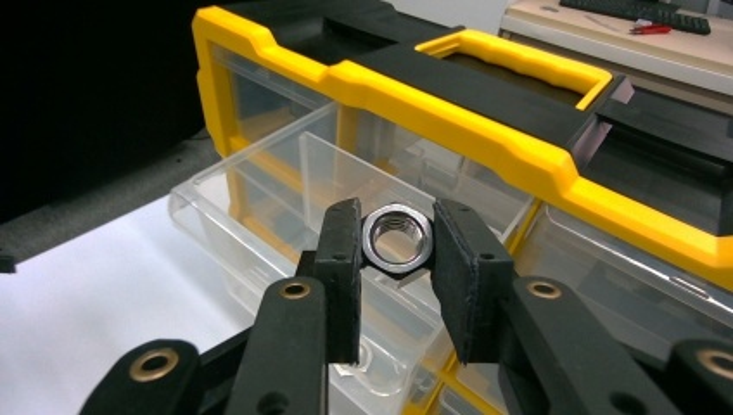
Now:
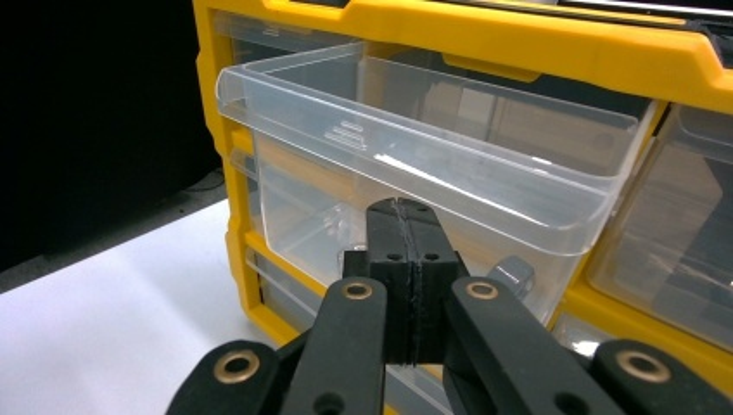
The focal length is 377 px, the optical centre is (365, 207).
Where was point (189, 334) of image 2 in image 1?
[198, 297]
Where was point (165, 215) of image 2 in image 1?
[163, 165]
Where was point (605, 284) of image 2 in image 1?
hidden
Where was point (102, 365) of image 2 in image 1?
[125, 322]
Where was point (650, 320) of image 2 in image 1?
hidden
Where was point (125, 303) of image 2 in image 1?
[139, 268]
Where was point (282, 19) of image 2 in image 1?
[271, 67]
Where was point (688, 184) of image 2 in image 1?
[556, 247]
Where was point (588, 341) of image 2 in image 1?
hidden
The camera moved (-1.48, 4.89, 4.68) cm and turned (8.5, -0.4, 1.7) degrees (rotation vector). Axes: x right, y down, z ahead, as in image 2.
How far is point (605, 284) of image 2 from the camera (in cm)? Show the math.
Match in image 1: hidden, so can't triangulate
Depth by eye ≈ 15.5 cm
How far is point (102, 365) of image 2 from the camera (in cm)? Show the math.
Match in image 1: (125, 322)
Lens distortion: small
Corrected for the turn = (125, 322) rotated by (-8.5, 0.4, -1.7) degrees = (119, 393)
Parallax in y = 393 − 365 = 28 px
Pixels from centre = 393 − 207 = 186 px
Depth = (focal length × move down − pixels from centre × move ahead) ÷ parallax = (377 × 4.89 − 186 × 4.68) ÷ 28 = (1843.53 − 870.48) ÷ 28 = 973.05 ÷ 28 = 34.8 cm
